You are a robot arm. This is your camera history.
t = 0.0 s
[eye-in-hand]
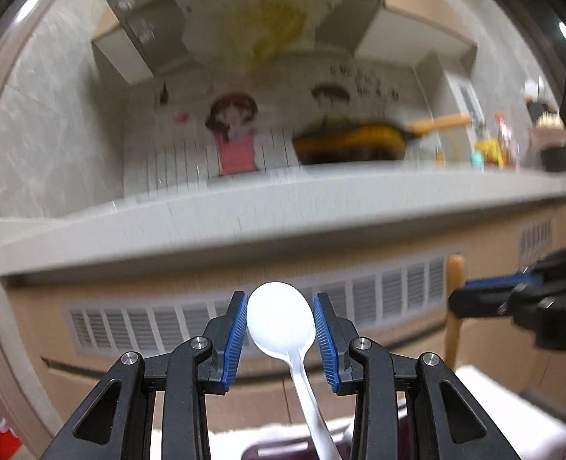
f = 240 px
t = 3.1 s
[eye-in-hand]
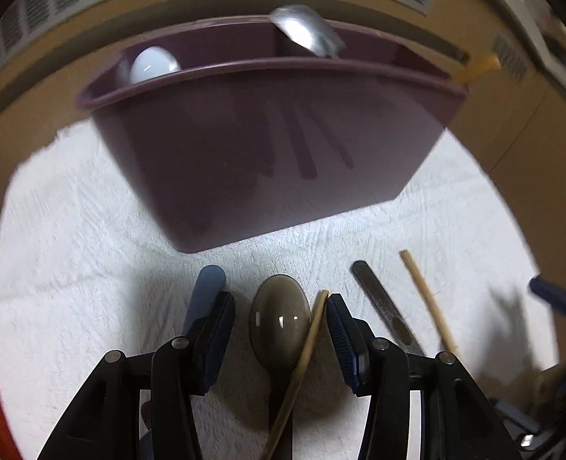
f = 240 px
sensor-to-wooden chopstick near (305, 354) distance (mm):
104
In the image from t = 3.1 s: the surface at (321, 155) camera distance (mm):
92
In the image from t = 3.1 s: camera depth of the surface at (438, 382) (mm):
52
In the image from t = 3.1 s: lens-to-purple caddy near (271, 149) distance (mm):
80
